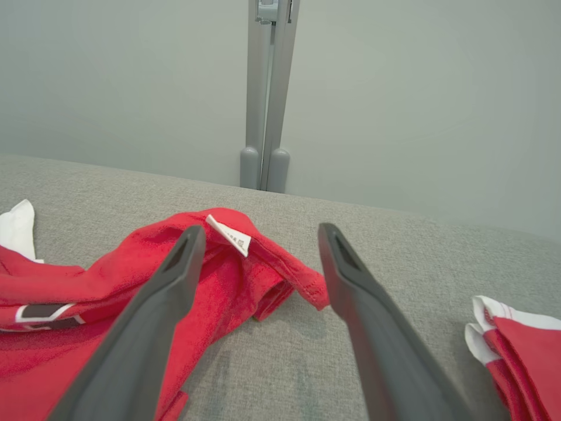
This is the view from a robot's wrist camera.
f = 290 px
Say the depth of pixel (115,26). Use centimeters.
Maybe 43.0 cm.

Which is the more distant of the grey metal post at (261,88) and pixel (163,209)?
The grey metal post at (261,88) is further away.

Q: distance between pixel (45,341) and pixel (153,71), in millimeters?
About 460 mm.

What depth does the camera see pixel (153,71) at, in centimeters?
Roughly 47.6 cm from the viewpoint.

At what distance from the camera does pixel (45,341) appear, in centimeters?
The camera is 15.5 cm from pixel (45,341).

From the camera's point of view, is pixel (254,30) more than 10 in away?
yes

